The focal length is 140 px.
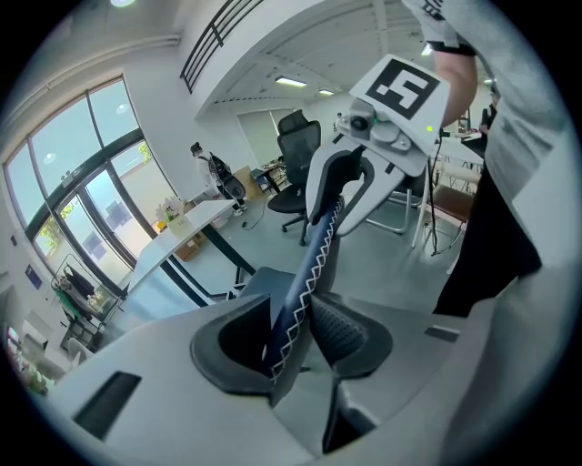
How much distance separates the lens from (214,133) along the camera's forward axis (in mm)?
2707

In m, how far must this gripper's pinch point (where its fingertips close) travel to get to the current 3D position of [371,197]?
0.108

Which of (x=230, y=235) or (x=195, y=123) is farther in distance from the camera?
(x=195, y=123)

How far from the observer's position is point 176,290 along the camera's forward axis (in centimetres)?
138.6

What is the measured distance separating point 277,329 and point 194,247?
2557 millimetres

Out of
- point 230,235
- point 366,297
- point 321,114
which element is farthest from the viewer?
point 321,114

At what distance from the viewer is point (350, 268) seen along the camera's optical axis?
0.946m

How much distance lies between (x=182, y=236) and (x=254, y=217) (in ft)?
5.636

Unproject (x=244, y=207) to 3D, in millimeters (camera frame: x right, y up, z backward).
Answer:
(-928, 451, -2667)

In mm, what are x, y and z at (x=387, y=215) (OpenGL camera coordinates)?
(981, 142, -1203)

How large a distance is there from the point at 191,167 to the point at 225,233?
1890 millimetres

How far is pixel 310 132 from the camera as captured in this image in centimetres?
104.9

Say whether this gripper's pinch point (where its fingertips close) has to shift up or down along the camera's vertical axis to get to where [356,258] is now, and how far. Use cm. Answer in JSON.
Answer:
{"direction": "down", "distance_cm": 17.0}

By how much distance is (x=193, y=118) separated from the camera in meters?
2.237

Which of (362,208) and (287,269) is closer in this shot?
(362,208)

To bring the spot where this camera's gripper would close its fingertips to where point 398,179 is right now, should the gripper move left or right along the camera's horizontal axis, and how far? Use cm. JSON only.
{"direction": "right", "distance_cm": 9.5}

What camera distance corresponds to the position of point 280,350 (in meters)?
0.079

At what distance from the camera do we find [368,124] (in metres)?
0.102

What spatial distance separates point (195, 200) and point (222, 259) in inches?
65.98

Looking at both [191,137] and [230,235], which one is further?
[191,137]

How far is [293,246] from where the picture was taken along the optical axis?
1.373 meters

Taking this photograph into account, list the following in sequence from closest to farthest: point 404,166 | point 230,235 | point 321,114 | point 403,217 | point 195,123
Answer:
point 404,166 → point 403,217 → point 230,235 → point 195,123 → point 321,114

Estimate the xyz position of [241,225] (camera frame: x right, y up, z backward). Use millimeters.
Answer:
(-809, 68, -2201)

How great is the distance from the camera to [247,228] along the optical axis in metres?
2.010

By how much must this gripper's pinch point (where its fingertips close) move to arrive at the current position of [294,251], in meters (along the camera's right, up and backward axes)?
(0.031, -0.163, -1.202)

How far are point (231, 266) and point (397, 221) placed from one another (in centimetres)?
179.2

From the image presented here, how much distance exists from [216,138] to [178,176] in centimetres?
131.1
